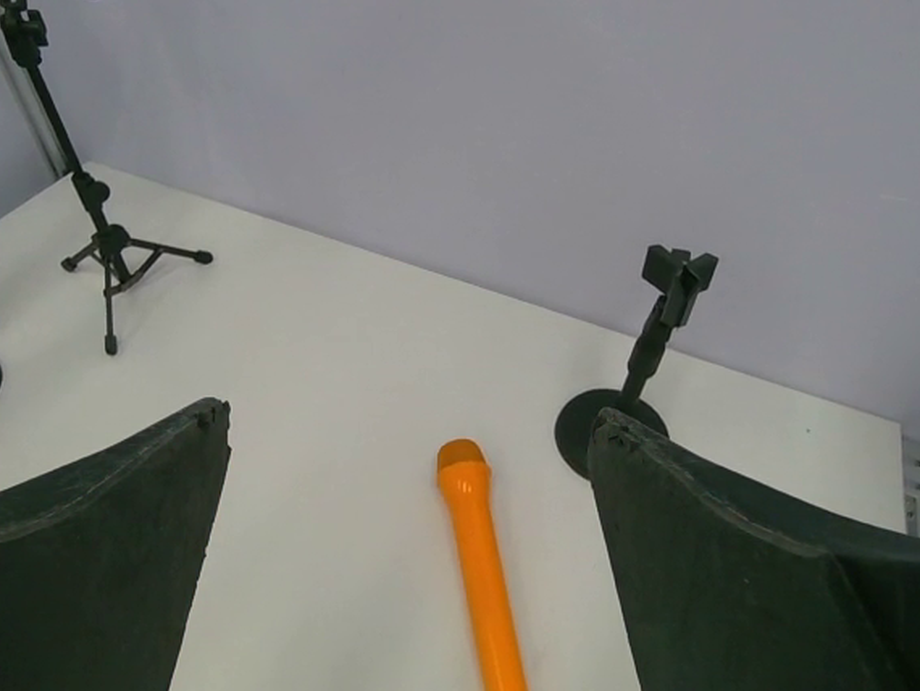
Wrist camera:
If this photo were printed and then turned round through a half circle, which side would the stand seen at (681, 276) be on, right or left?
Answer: left
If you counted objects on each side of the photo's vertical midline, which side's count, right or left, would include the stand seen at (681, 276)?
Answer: right
